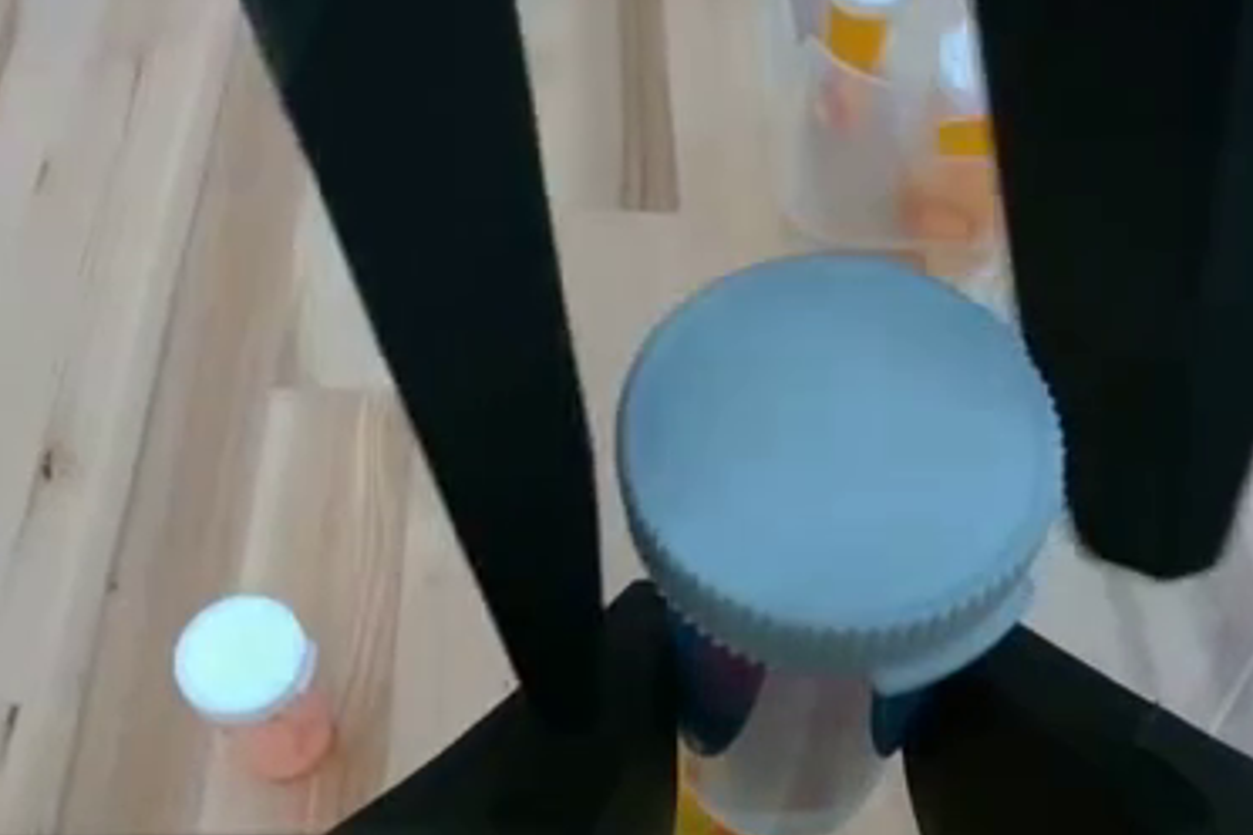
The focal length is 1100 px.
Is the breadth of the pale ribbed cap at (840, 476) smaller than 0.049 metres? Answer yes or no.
Yes
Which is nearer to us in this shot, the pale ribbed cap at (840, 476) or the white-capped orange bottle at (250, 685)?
The pale ribbed cap
